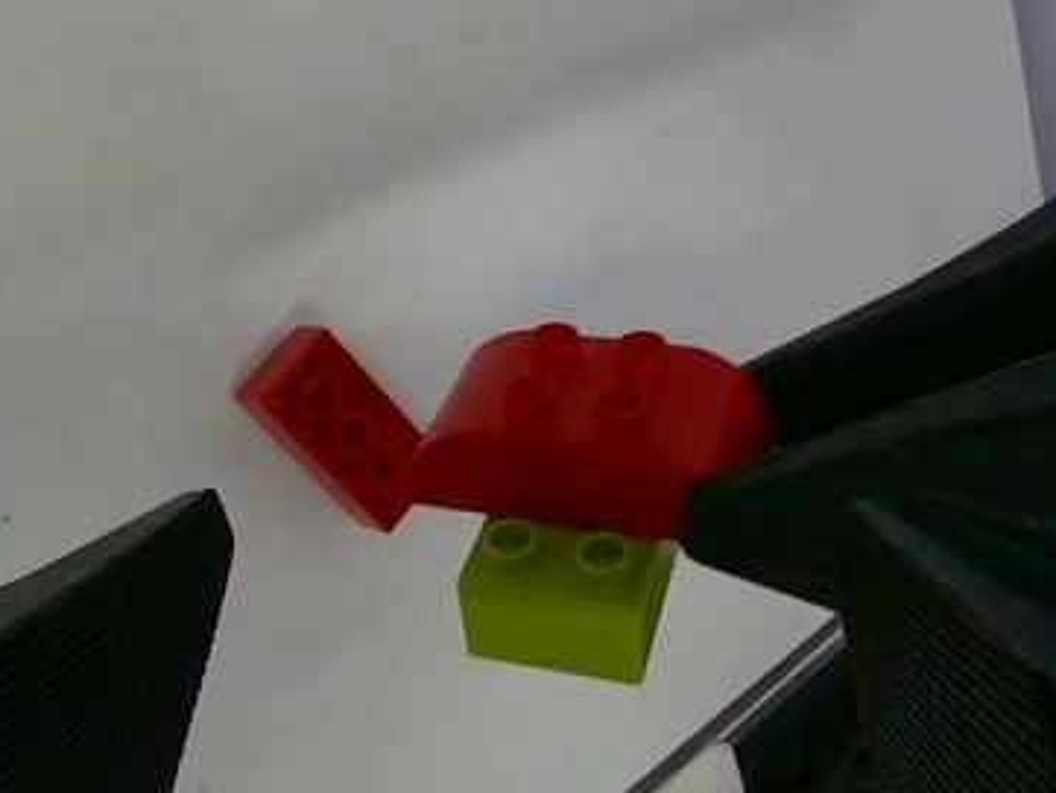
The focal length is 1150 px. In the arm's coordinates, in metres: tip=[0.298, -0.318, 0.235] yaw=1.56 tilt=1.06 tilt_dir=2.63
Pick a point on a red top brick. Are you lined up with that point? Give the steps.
Red top brick: pixel (592, 425)
Spot straight below the gripper: (40, 431)
Error right in the image ≈ 0.034 m
Error up in the image ≈ 0.009 m
Image right, in the arm's axes = (cos(yaw), sin(yaw)) = (cos(1.56), sin(1.56)) = (0.011, 1.000)
Image up, in the arm's axes = (-sin(yaw), cos(yaw)) = (-1.000, 0.011)
Move = error right × image right + error up × image up = 0.034 × (0.011, 1.000) + 0.009 × (-1.000, 0.011) = (-0.009, 0.034) m
New position = tip + move = (0.298, -0.318) + (-0.009, 0.034) = (0.289, -0.284) m
Length of the move = √((-0.009)² + 0.034²) = 0.035 m
Lined up (within 0.02 m)? 0.035 ≥ 0.02, so no
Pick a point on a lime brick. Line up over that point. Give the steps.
Lime brick: pixel (568, 598)
Spot straight below the gripper: (40, 431)
Error right in the image ≈ 0.027 m
Error up in the image ≈ -0.018 m
Image right, in the arm's axes = (cos(yaw), sin(yaw)) = (cos(1.56), sin(1.56)) = (0.011, 1.000)
Image up, in the arm's axes = (-sin(yaw), cos(yaw)) = (-1.000, 0.011)
Move = error right × image right + error up × image up = 0.027 × (0.011, 1.000) + (-0.018) × (-1.000, 0.011) = (0.018, 0.027) m
New position = tip + move = (0.298, -0.318) + (0.018, 0.027) = (0.316, -0.291) m
Length of the move = √(0.018² + 0.027²) = 0.032 m
Lined up already (within 0.02 m)? 0.032 ≥ 0.02, so no
